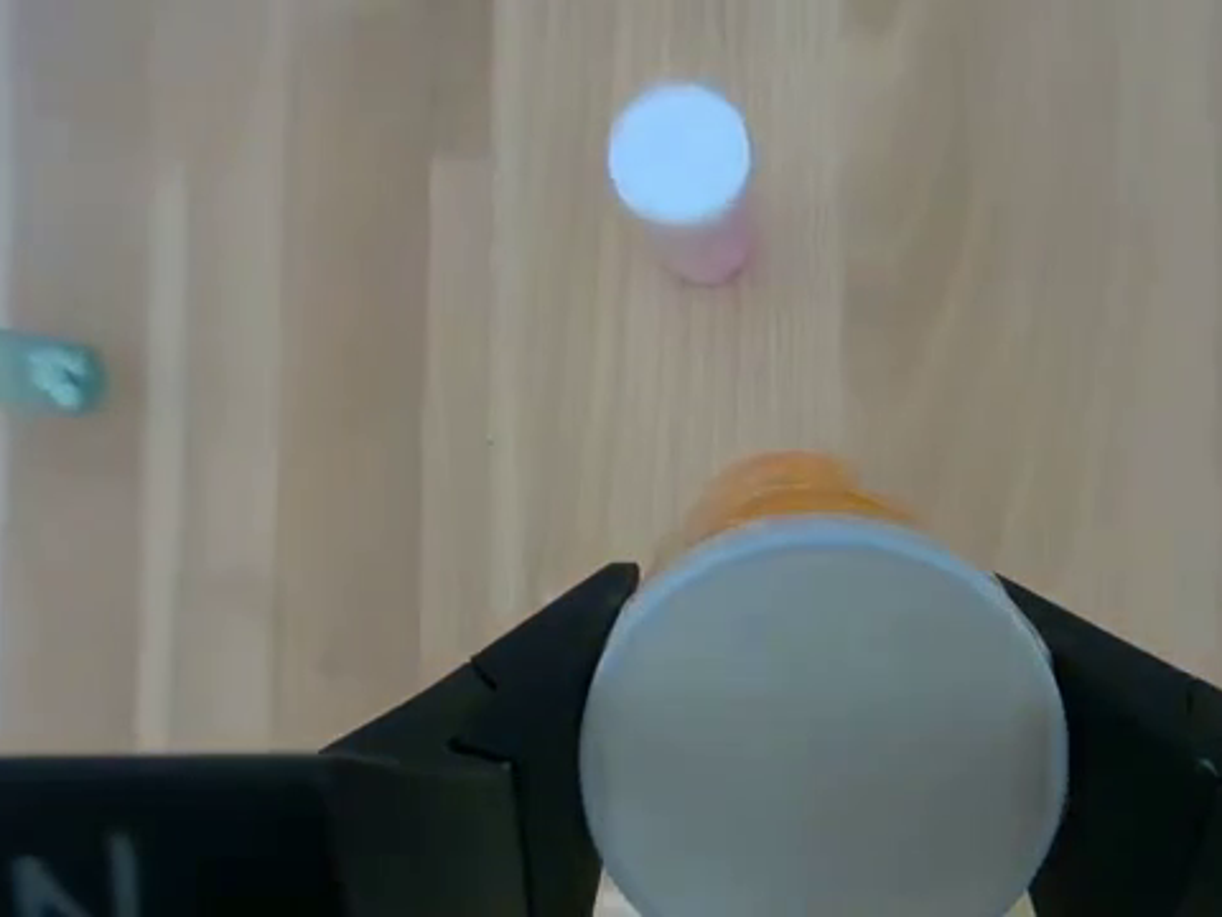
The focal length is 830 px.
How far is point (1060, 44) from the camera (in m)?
0.209
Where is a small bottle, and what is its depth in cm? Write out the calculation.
Position in the image: (678, 141)
Endpoints: (612, 184), (747, 184)
Apparent size = 747 - 612 = 135 px
True size: about 2.5 cm
Distance = focal length * true size / apparent size = 830 * 2.5 / 135 = 15.4 cm
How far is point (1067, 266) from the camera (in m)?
0.209
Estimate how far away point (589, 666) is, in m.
0.076
